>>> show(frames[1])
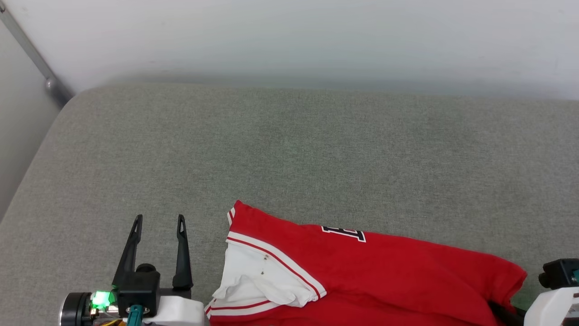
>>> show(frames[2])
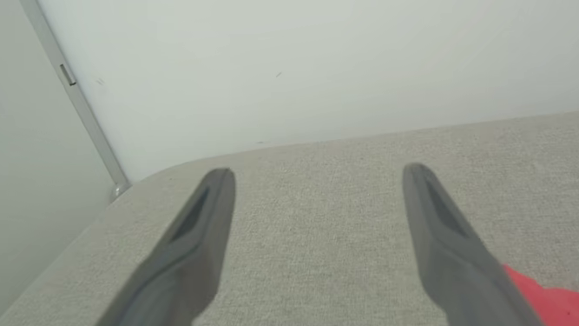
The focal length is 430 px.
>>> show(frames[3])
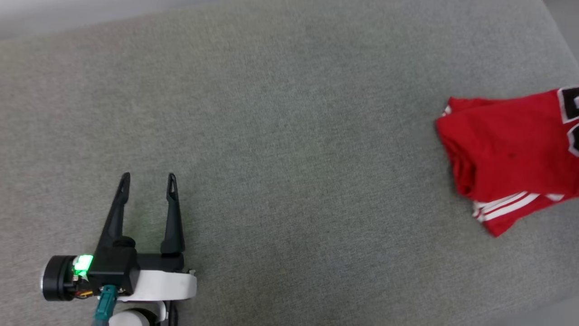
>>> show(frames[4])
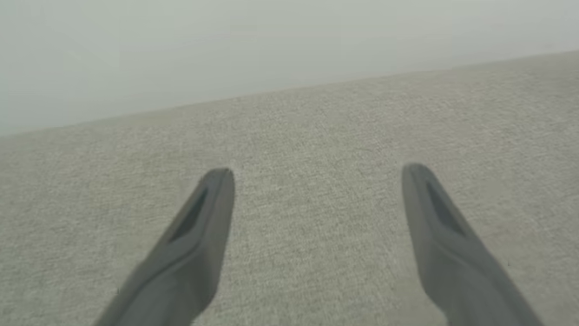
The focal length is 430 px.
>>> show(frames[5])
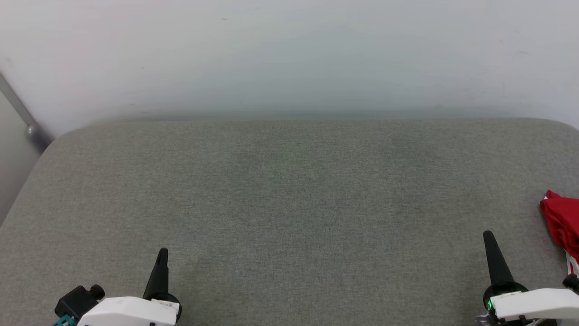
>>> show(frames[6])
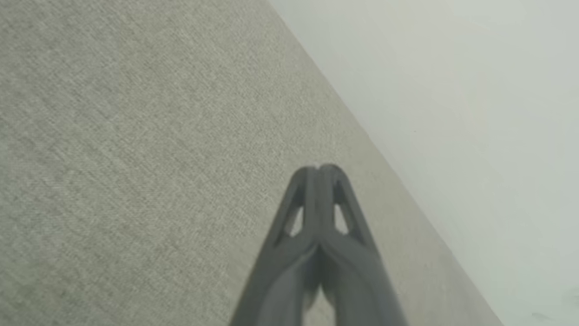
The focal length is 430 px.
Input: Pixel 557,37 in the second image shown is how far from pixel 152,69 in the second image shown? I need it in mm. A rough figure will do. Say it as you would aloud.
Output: Six hundred fourteen millimetres
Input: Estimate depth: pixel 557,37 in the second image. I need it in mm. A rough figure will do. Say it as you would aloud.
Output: Five hundred thirty millimetres
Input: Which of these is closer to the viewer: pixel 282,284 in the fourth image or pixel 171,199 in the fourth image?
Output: Pixel 282,284 in the fourth image
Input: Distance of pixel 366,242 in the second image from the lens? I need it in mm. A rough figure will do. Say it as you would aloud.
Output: Three hundred fourteen millimetres
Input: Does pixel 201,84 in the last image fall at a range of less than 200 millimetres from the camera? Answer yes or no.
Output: No
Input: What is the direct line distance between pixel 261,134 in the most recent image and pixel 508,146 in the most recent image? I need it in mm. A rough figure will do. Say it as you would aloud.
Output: Five hundred twenty-seven millimetres
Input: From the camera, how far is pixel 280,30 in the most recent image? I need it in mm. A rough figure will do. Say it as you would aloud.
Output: Three hundred eighty-three millimetres
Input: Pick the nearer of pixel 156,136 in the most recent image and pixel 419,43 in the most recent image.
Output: Pixel 156,136 in the most recent image
